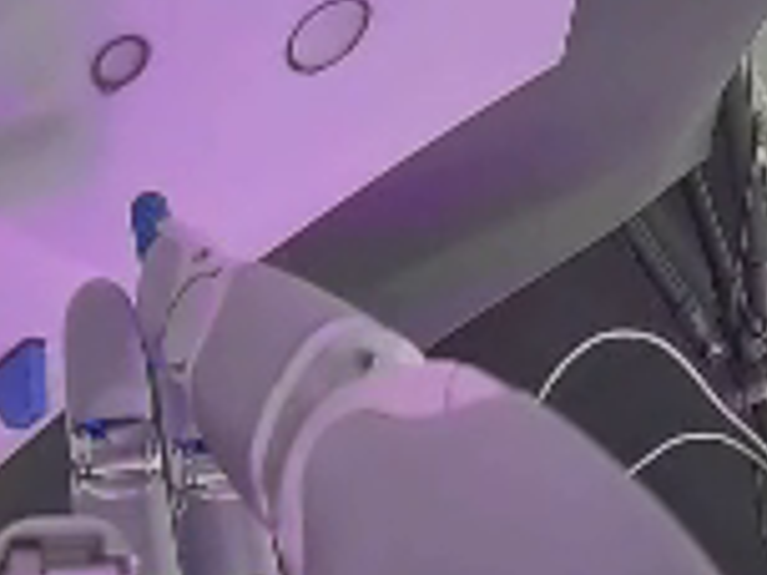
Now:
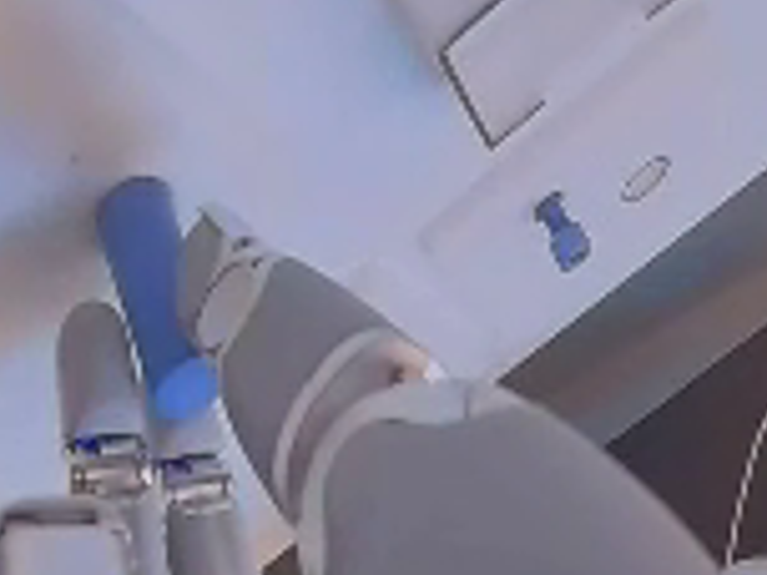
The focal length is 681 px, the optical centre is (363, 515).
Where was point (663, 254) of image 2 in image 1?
[399, 169]
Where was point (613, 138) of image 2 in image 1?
out of view
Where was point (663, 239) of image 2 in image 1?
[395, 147]
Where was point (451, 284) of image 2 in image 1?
out of view
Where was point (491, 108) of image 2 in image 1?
out of view
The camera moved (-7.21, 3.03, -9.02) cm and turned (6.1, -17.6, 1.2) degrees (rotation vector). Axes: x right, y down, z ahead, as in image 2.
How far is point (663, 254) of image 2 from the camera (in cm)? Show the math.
Same point in image 1: (399, 169)
Lens distortion: too large to triangulate
Depth by eye: about 33.4 cm
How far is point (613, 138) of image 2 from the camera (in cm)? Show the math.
Same point in image 1: out of view, so can't triangulate
Depth by eye: about 21.1 cm
